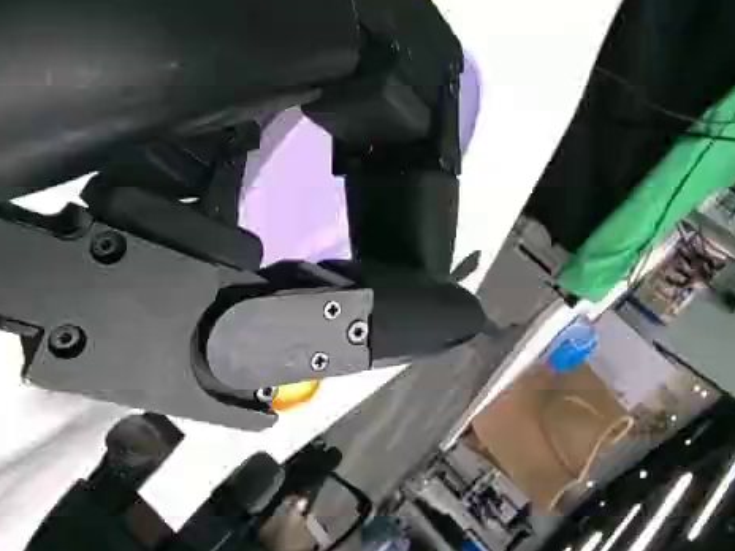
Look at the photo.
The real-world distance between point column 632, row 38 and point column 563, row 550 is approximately 17.1 ft.
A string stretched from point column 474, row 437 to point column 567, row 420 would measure 0.7 ft.
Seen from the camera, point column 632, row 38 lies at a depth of 2.3 ft.
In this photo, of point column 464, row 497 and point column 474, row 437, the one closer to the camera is point column 474, row 437.
